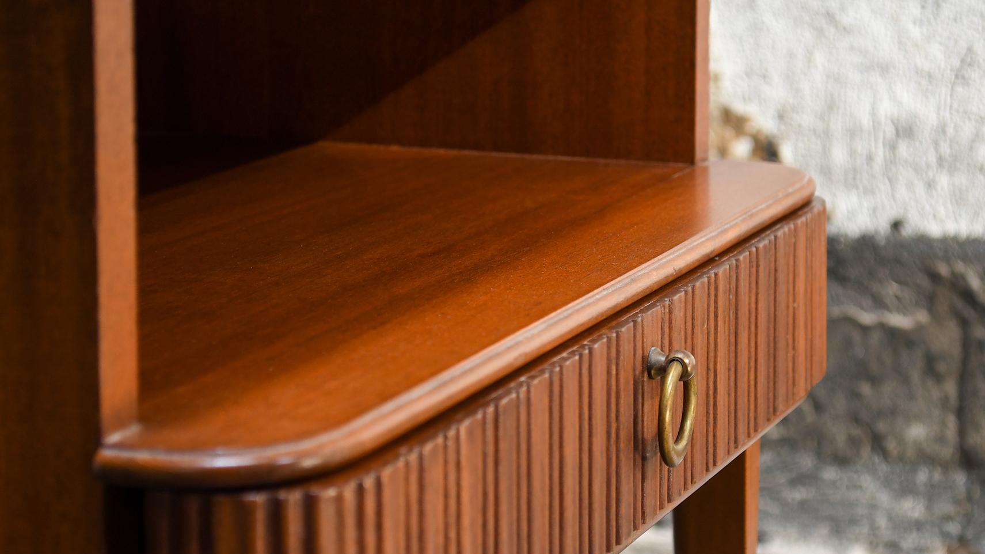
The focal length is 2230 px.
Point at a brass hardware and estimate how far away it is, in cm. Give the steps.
Pixel: (672, 377)
Edge pixels: (672, 351), (677, 466)
Span in pixels = √((677 - 672)² + (466 - 351)²) = 115 px
Actual span ≈ 4.5 cm
Distance from the camera = focal length × actual span / span in pixels = 2230 × 4.5 / 115 = 87.3 cm
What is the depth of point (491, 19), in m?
1.171
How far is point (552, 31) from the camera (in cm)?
116.0
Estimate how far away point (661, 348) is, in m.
0.884
